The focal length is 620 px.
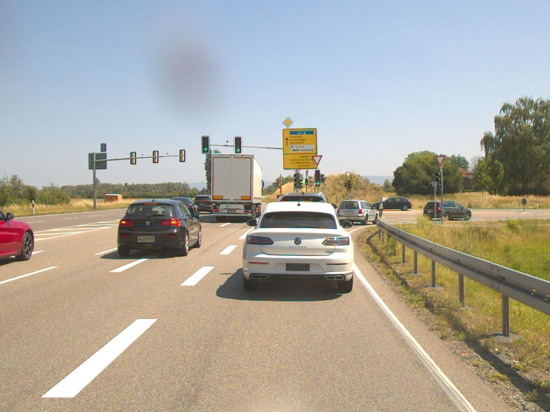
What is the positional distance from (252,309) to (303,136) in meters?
39.3

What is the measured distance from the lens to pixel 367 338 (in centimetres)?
675

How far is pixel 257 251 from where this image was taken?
9385 mm

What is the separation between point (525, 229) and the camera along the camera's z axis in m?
40.3

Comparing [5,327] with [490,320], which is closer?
[5,327]

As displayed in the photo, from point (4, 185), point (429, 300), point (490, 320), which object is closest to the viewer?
point (490, 320)

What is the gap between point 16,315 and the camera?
8.22 meters

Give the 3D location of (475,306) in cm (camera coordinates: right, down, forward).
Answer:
(298, 143, 908)

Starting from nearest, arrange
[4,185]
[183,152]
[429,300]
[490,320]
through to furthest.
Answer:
[490,320], [429,300], [4,185], [183,152]

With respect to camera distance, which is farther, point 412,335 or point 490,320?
point 490,320

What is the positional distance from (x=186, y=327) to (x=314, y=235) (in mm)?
2727

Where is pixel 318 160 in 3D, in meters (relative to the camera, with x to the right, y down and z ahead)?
(3.21, -3.18, 44.86)

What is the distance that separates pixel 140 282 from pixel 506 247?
27758mm

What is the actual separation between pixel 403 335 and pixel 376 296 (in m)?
2.64

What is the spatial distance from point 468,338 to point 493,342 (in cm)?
32

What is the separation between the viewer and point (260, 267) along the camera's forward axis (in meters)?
9.25

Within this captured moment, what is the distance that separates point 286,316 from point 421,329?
172cm

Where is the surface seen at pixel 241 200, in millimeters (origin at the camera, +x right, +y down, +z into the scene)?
(-2008, -303, 36954)

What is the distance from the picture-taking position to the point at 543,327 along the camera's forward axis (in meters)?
7.66

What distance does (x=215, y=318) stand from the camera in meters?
7.83

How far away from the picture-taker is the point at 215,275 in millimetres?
12147

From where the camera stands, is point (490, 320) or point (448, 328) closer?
point (448, 328)

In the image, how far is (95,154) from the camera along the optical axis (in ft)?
229
